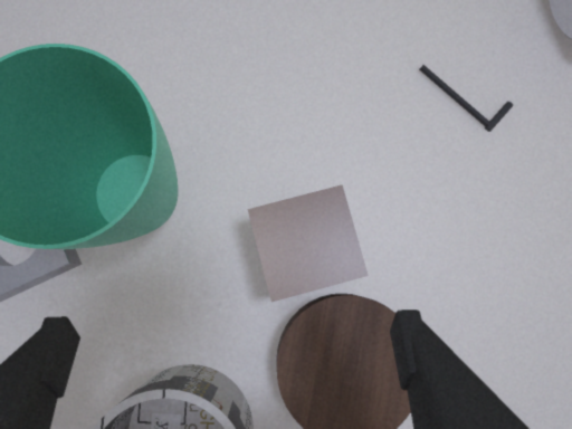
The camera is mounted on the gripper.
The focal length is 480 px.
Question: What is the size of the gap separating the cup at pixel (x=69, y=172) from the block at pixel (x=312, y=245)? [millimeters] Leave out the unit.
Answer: 28

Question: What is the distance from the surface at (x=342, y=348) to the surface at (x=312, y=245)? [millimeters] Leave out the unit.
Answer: 45

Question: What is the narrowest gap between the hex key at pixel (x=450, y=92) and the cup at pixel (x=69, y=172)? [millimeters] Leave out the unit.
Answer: 121

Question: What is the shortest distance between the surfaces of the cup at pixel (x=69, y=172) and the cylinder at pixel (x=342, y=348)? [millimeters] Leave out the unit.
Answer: 65

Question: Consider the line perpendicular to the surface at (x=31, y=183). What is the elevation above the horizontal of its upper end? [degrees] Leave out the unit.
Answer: 8

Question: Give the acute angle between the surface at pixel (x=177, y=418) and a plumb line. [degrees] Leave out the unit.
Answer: 90

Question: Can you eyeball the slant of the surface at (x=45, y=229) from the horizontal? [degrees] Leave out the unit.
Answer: 84

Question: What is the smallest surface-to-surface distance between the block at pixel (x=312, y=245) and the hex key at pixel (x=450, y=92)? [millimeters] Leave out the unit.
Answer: 74

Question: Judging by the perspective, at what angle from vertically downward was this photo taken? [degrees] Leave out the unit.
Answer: 7

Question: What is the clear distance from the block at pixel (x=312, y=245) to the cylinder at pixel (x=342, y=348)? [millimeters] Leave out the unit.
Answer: 5

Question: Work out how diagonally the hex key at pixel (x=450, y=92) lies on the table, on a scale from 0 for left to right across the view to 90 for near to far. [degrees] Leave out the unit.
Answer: 42

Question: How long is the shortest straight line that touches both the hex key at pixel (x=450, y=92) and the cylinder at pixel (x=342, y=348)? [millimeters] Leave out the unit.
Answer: 95

